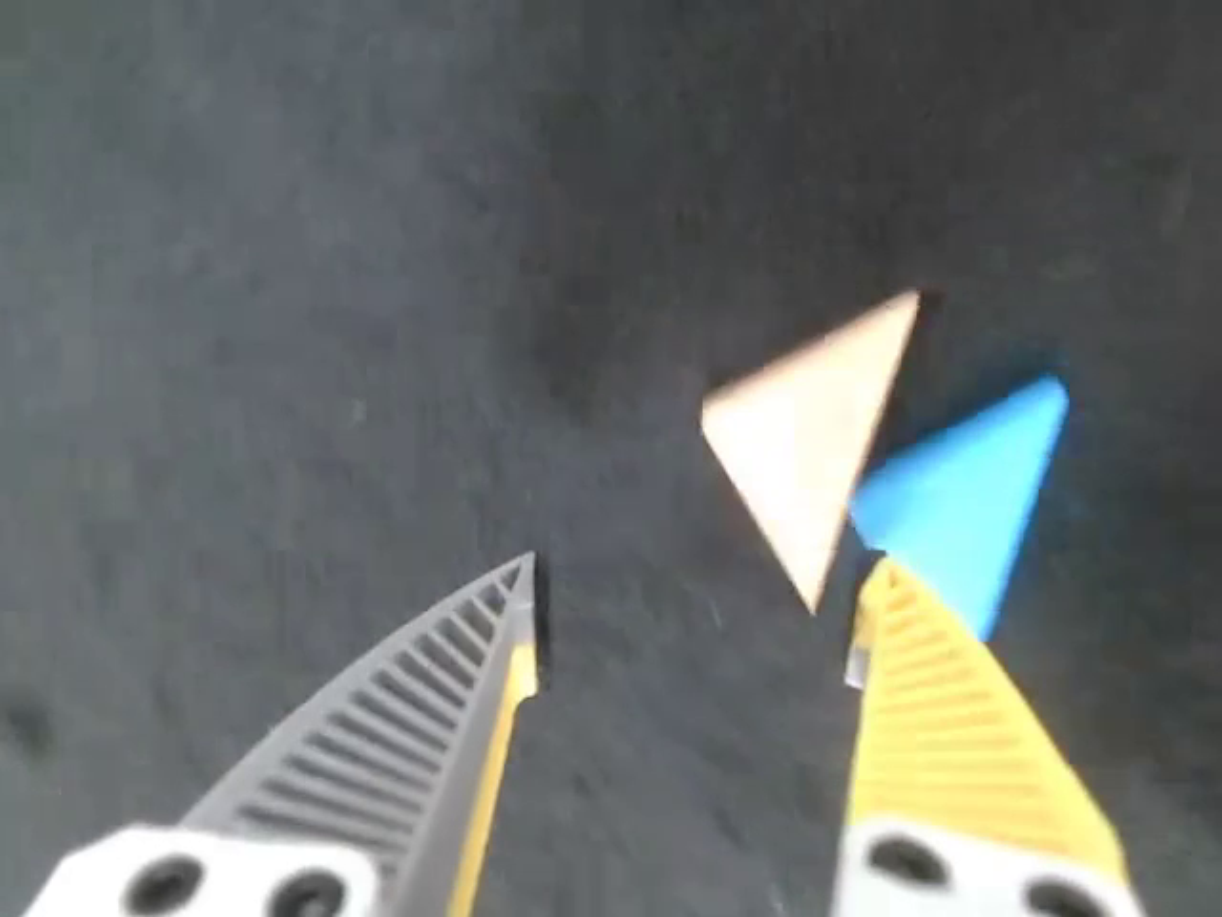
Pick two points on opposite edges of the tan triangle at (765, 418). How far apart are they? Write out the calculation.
Real span ≈ 2.6 cm
Endpoints: (706, 398), (867, 453)
Span in pixels = √((867 − 706)² + (453 − 398)²) = 170 px
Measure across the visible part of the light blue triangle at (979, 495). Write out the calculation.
Real span ≈ 2.3 cm
Endpoints: (886, 463), (1032, 513)
Span in pixels = √((1032 − 886)² + (513 − 463)²) = 154 px
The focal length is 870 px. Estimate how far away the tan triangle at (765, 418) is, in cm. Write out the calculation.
Distance from the camera = focal length × real span / span in pixels = 870 × 2.6 / 170 = 13.3 cm
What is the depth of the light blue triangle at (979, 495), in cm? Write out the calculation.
Distance from the camera = focal length × real span / span in pixels = 870 × 2.3 / 154 = 13.0 cm
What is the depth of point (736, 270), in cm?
13.0
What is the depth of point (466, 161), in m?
0.134
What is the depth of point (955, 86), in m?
0.117
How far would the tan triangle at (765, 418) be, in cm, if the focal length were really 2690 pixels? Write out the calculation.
Distance from the camera = focal length × real span / span in pixels = 2690 × 2.6 / 170 = 41.1 cm
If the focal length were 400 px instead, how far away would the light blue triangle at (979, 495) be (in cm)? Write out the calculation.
Distance from the camera = focal length × real span / span in pixels = 400 × 2.3 / 154 = 6.0 cm
